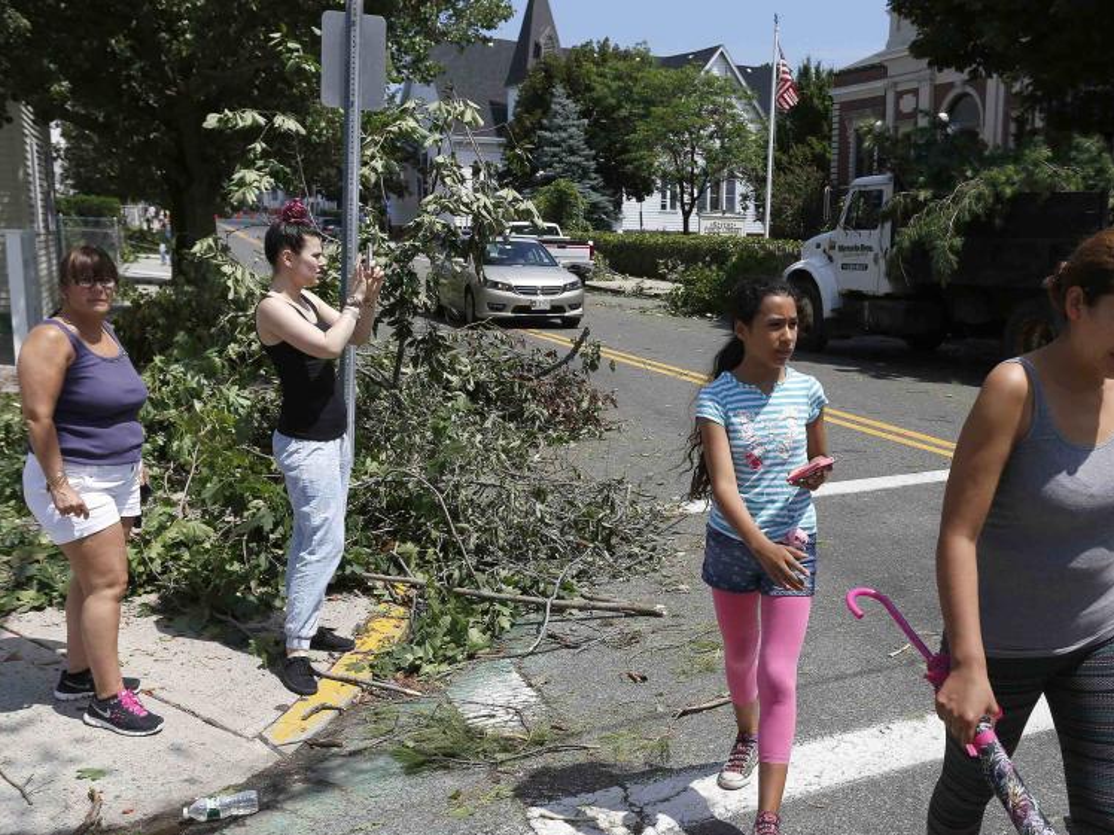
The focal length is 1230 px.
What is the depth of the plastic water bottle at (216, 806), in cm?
415.6
